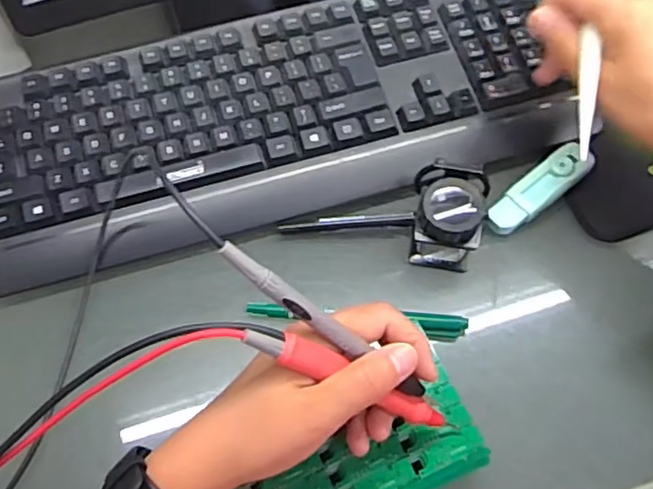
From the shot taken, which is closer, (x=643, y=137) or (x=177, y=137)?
(x=643, y=137)

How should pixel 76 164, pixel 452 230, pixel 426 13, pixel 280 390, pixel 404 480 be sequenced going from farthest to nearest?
pixel 426 13, pixel 76 164, pixel 452 230, pixel 404 480, pixel 280 390

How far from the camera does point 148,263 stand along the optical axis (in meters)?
0.418

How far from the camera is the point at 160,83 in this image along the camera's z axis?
448 mm

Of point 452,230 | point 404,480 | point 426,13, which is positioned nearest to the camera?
point 404,480

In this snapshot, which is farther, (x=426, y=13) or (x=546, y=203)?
(x=426, y=13)

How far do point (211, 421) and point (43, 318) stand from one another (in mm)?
177

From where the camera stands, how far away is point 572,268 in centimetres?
42.4

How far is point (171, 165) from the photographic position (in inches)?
16.70

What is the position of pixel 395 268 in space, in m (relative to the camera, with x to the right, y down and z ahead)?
(0.047, 0.017, 0.424)

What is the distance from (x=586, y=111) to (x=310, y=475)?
250 mm

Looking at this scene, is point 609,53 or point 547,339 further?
point 547,339

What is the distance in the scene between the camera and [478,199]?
38.7 centimetres

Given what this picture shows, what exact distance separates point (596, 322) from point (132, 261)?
0.998 ft

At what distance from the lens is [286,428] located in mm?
284

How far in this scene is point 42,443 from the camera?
365 millimetres

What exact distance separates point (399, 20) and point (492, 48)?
0.233 ft

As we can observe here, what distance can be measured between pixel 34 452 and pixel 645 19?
420 mm

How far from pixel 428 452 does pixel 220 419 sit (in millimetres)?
123

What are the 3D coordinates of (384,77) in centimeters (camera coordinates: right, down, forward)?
(4.2, -11.9, 45.6)

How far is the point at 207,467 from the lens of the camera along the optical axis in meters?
0.286

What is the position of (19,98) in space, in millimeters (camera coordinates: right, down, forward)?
(-216, -103, 442)

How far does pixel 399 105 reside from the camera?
448 millimetres
